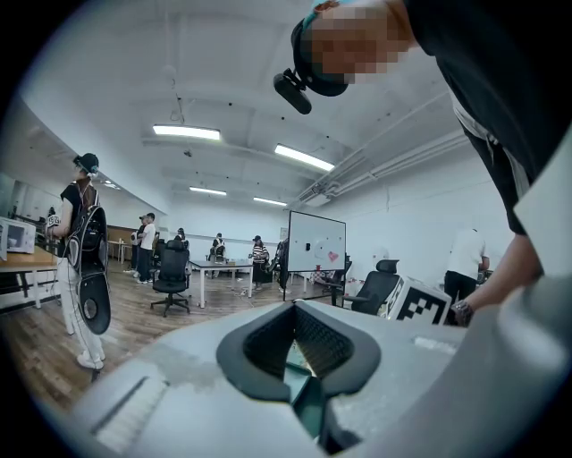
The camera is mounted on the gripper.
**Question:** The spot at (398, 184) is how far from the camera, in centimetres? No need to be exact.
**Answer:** Somewhere near 232 centimetres.

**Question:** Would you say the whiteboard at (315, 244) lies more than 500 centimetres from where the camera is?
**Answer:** no

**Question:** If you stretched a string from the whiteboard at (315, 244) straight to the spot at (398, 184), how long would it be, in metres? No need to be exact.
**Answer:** Around 2.27 metres.

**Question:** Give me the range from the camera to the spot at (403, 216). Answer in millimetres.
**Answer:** About 2206 millimetres from the camera.

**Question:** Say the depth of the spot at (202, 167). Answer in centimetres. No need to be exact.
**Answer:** It's about 339 centimetres away.

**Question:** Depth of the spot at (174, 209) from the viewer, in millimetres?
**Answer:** Maybe 4219 millimetres.

